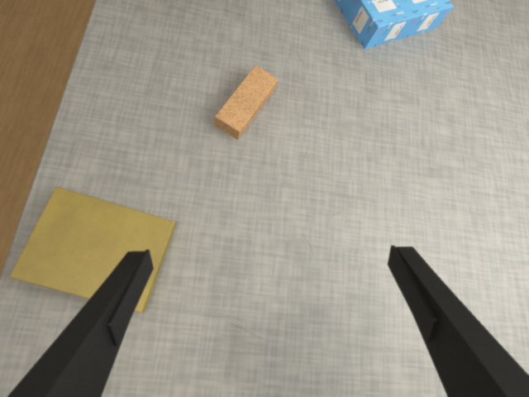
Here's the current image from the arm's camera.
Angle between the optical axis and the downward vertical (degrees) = 20
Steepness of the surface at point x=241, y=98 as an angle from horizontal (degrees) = 0
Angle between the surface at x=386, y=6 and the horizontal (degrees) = 0
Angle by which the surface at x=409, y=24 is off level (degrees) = 90
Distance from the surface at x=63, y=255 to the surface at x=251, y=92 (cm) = 22.6
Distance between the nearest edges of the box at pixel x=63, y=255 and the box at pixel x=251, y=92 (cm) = 10.6
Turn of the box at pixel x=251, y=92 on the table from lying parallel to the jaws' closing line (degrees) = 58
